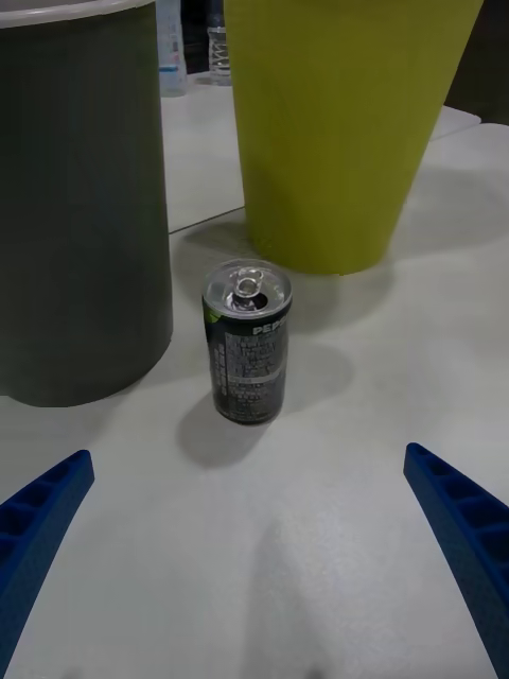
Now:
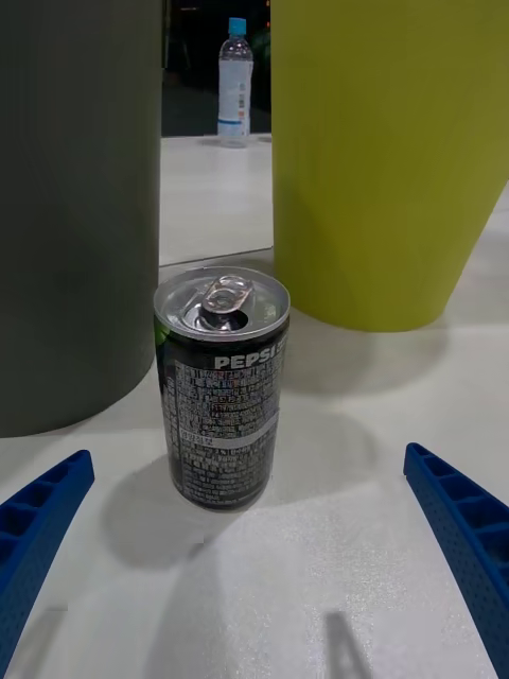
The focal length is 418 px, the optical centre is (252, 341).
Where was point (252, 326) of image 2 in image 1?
[272, 304]
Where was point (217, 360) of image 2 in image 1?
[255, 329]
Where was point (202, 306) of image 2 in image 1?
[234, 293]
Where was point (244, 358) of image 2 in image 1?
[271, 325]
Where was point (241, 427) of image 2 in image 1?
[268, 367]
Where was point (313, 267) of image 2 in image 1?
[285, 231]
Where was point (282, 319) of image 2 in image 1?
[290, 296]
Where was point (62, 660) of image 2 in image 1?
[185, 523]
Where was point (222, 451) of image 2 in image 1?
[257, 385]
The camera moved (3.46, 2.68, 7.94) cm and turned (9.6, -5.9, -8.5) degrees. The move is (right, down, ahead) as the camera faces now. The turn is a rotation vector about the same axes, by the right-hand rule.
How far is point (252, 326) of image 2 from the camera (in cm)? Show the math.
Match in image 1: (272, 304)
Lens distortion: small
Corrected for the turn = (272, 304) rotated by (-9.6, 5.9, 8.5) degrees = (316, 381)
Disparity in x = 316 - 252 = 64 px
Pixels from centre = 316 - 252 = 64 px
Depth = (focal length * move right - pixels from centre * move ahead) / disparity = (418 * 3.46 - 64 * 7.94) / 64 = (1446.28 - 508.16) / 64 = 938.12 / 64 = 14.7 cm
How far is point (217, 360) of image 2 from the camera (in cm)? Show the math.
Match in image 1: (255, 329)
Lens distortion: small
Corrected for the turn = (255, 329) rotated by (-9.6, 5.9, 8.5) degrees = (295, 403)
Disparity in x = 295 - 217 = 78 px
Pixels from centre = 295 - 252 = 43 px
Depth = (focal length * move right - pixels from centre * move ahead) / disparity = (418 * 3.46 - 43 * 7.94) / 78 = (1446.28 - 341.42) / 78 = 1104.86 / 78 = 14.2 cm
